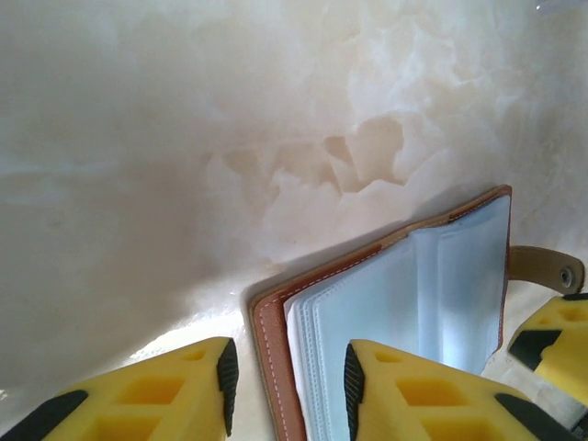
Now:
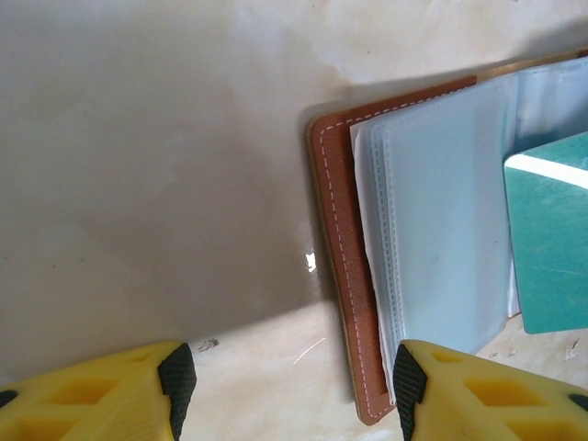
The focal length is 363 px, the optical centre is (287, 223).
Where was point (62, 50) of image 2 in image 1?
[65, 287]
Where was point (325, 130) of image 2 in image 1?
[264, 307]
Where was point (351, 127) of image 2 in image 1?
[285, 302]
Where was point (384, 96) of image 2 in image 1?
[308, 268]
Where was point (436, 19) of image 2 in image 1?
[345, 209]
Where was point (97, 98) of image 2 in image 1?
[89, 315]
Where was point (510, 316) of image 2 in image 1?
hidden
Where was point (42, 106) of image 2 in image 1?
[46, 328]
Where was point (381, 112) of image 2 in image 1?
[308, 285]
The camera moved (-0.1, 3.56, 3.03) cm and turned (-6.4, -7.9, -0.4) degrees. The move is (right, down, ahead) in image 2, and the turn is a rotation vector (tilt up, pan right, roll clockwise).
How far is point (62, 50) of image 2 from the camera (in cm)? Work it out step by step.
Match in image 1: (65, 287)
Lens distortion: small
Without the rotation = (65, 287) rotated by (6.4, 7.9, 0.4) degrees = (131, 242)
Shift in y = 242 - 50 = 192 px
Pixels from centre = 242 - 223 = 19 px
Depth = (focal length × move down - pixels from centre × move ahead) / shift = (363 × 3.56 - 19 × 3.03) / 192 = (1292.28 - 57.57) / 192 = 1234.71 / 192 = 6.4 cm
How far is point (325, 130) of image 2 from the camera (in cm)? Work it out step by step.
Match in image 1: (264, 307)
Lens distortion: small
Without the rotation = (264, 307) rotated by (6.4, 7.9, 0.4) degrees = (314, 265)
Shift in y = 265 - 130 = 135 px
Pixels from centre = 265 - 223 = 42 px
Depth = (focal length × move down - pixels from centre × move ahead) / shift = (363 × 3.56 - 42 × 3.03) / 135 = (1292.28 - 127.26) / 135 = 1165.02 / 135 = 8.6 cm
